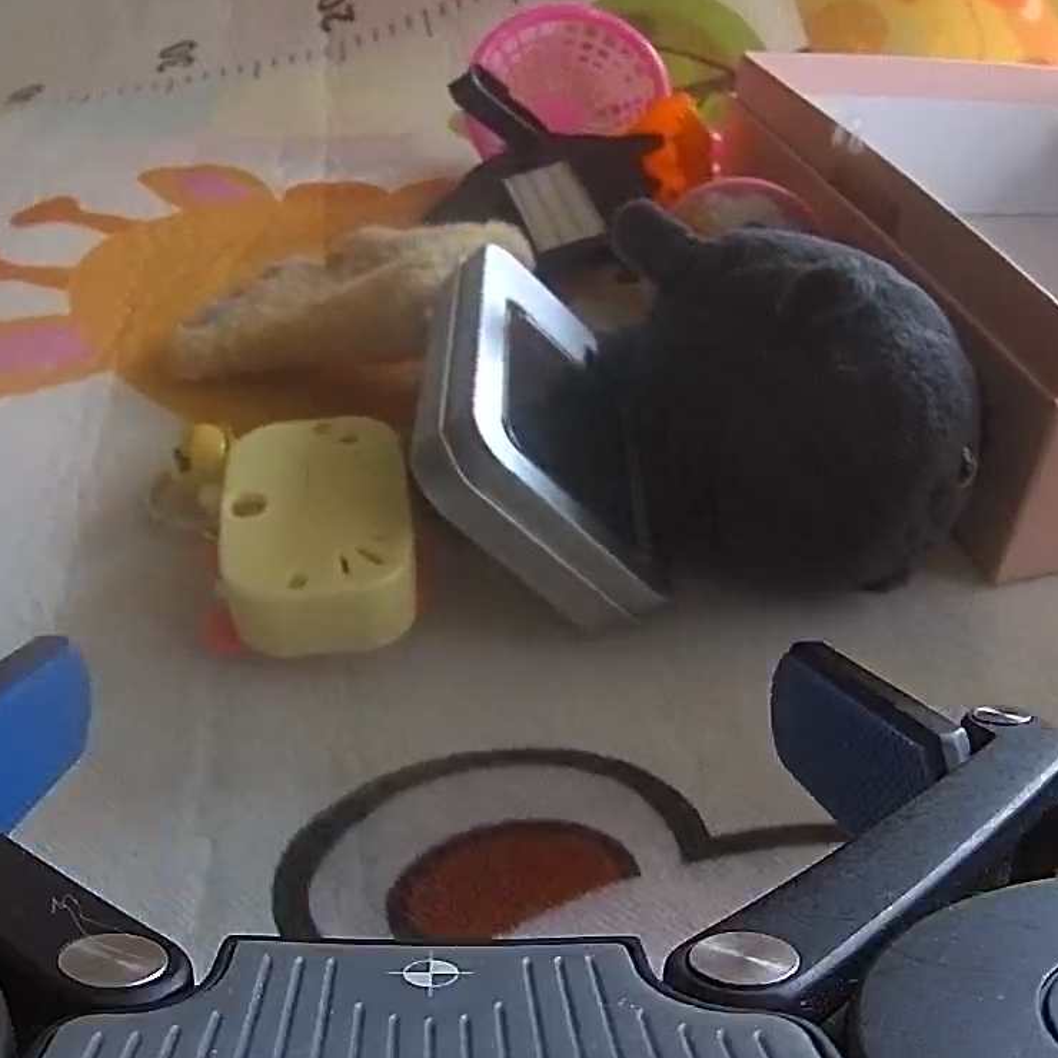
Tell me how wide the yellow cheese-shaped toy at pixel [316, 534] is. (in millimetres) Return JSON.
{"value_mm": 38}
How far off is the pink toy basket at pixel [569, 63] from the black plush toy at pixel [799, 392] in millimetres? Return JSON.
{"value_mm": 256}
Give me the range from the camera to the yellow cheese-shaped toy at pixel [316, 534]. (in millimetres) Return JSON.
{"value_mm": 207}
